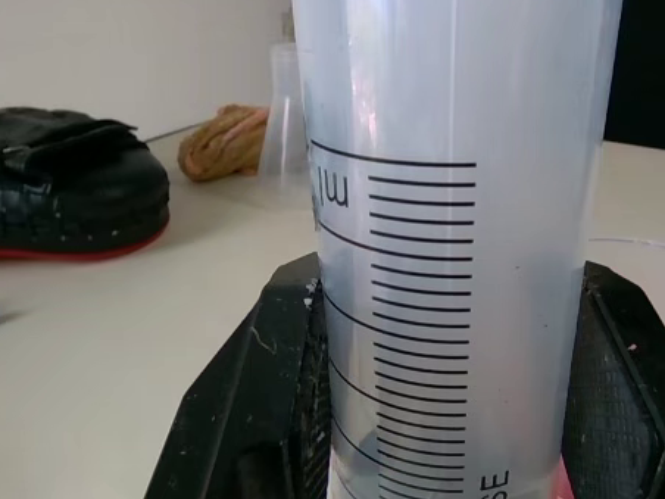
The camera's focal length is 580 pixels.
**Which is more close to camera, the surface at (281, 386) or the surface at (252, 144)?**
the surface at (281, 386)

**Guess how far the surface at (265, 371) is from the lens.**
6.7 cm

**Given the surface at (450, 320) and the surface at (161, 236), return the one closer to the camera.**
the surface at (450, 320)

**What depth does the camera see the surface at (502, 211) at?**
6.3 cm

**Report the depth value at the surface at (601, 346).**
6.9 cm

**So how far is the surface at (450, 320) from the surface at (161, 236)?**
42.0 cm

